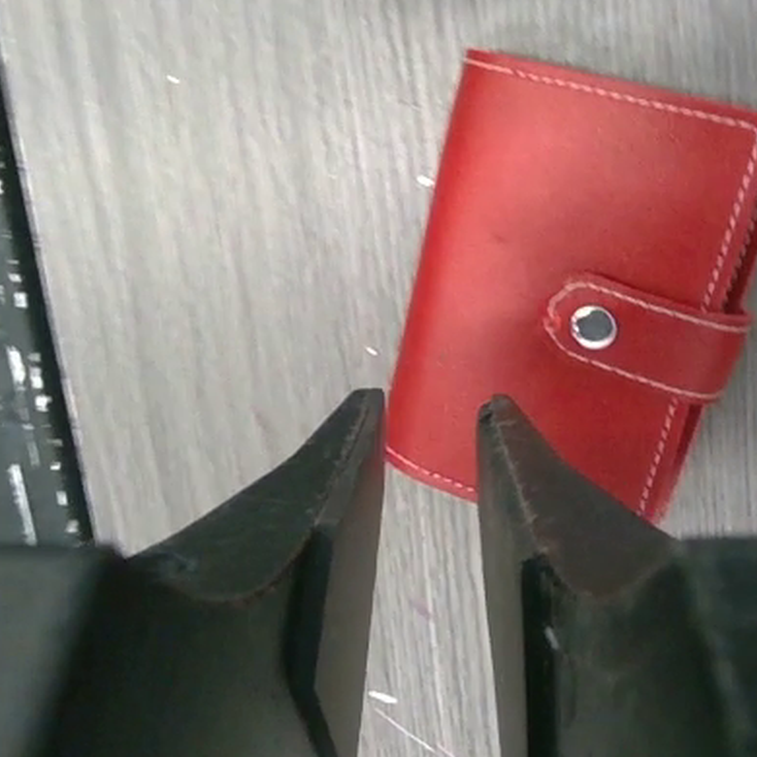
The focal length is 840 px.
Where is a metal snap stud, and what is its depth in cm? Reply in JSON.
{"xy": [592, 319], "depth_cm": 18.4}
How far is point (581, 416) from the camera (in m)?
0.19
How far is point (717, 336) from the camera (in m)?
0.18
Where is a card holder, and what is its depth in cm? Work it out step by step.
Location: (608, 181)
Opposite edges: (419, 261), (747, 335)
Span in the image = sqrt((747 - 419)^2 + (335 - 261)^2) = 336 px
Physical span ≈ 7.6 cm
Distance from the camera = focal length * physical span / span in the image = 840 * 7.6 / 336 = 19.0 cm
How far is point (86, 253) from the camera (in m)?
0.25
